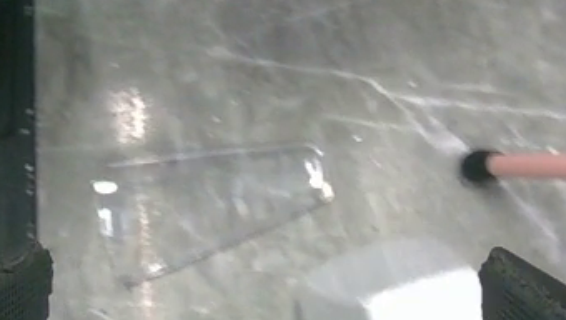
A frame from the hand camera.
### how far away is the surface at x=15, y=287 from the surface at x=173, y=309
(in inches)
Estimated: 12.1 in.

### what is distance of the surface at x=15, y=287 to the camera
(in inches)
About 5.1 in.

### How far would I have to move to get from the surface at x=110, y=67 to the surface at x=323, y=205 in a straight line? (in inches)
Around 6.6 in, point to point.

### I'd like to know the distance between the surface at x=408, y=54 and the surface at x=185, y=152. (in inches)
About 6.1 in, straight-line.

